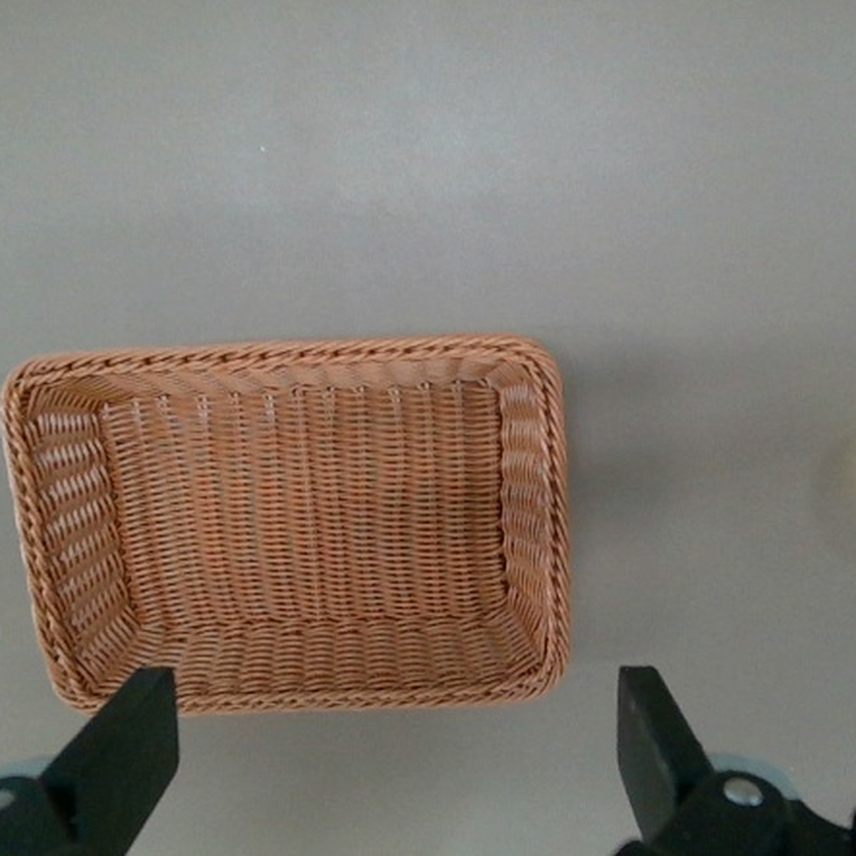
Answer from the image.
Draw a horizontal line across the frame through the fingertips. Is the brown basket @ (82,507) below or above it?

Above

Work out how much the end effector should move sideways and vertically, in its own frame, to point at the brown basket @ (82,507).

Left: 233mm and down: 38mm

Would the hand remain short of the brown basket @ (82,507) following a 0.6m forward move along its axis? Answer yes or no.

No

